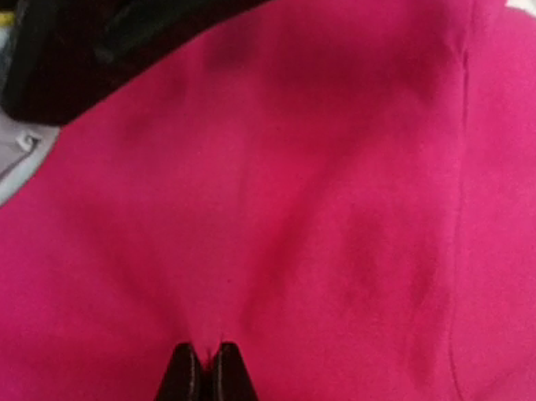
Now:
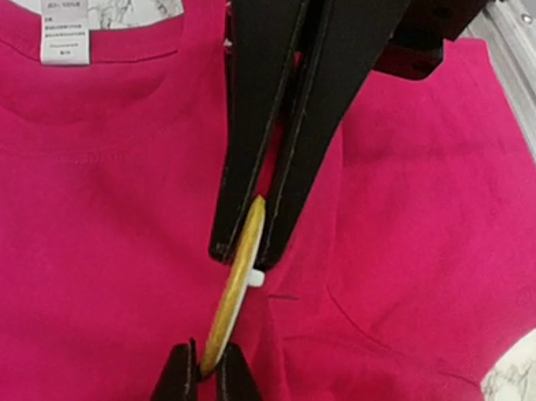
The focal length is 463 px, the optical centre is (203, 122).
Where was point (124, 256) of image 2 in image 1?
[191, 309]
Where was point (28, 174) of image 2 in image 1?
hidden
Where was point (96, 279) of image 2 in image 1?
[144, 339]
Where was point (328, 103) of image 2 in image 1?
moved
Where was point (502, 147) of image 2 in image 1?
out of view
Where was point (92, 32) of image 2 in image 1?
out of view
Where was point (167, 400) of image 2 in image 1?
on the gripper
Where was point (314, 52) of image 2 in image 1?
moved
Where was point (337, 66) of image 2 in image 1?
moved
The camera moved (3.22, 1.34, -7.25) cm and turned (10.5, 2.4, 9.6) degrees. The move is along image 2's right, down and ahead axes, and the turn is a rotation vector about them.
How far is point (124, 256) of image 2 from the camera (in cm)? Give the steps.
Match in image 1: (191, 309)
Lens distortion: too large to triangulate
Depth by eye ≈ 16.9 cm
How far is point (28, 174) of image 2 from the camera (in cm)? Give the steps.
Match in image 1: hidden, so can't triangulate
Depth by eye ≈ 18.8 cm
